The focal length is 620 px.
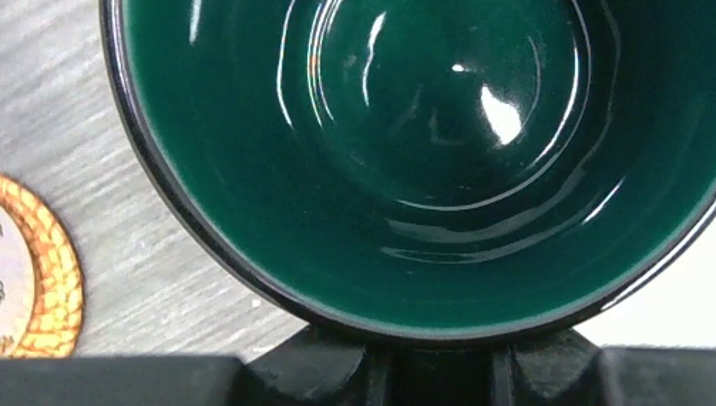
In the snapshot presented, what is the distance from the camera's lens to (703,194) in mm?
82

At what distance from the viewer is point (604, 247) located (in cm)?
9.7

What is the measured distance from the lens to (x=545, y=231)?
0.13 meters

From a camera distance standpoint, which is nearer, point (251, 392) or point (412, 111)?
point (251, 392)

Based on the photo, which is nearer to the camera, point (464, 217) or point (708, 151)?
point (708, 151)

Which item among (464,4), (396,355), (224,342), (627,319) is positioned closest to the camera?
(396,355)

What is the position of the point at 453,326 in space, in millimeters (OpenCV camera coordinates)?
(14, 18, 88)

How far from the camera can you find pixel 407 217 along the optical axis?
14.8 centimetres

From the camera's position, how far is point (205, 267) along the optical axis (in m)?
0.27

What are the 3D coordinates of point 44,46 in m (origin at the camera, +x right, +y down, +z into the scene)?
(-0.131, -0.067, 0.280)

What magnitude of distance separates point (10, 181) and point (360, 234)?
204mm

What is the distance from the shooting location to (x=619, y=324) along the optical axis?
0.24 m

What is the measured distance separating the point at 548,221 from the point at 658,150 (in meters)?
0.03

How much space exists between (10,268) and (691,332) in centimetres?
26.8

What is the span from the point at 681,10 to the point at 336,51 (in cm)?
7.7

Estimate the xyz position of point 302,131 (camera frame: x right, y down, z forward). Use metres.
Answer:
(-0.012, -0.016, 0.143)

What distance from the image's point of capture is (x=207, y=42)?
0.380 feet

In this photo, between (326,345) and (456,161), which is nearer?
(326,345)

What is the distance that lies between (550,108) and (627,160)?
3.2 centimetres

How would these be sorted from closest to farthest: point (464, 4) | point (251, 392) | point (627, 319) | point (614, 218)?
point (251, 392)
point (614, 218)
point (464, 4)
point (627, 319)

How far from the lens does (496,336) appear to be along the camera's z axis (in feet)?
0.28

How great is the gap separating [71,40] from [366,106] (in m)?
0.18

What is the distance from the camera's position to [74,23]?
278mm
